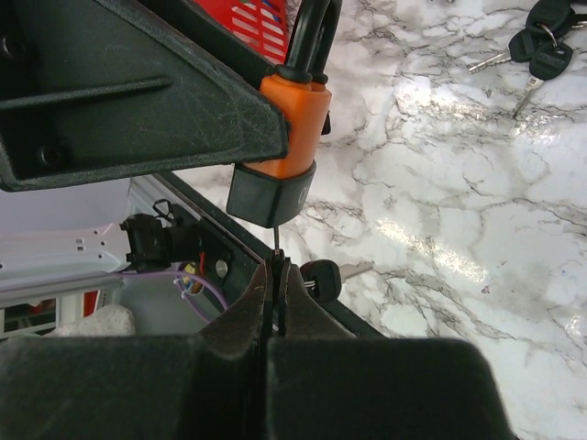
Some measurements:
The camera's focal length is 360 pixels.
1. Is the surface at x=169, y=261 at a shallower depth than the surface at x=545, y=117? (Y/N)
N
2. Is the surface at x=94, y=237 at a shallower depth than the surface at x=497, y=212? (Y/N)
N
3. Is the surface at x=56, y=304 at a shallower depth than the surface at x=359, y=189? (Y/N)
N
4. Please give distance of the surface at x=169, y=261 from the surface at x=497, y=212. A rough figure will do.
47 centimeters
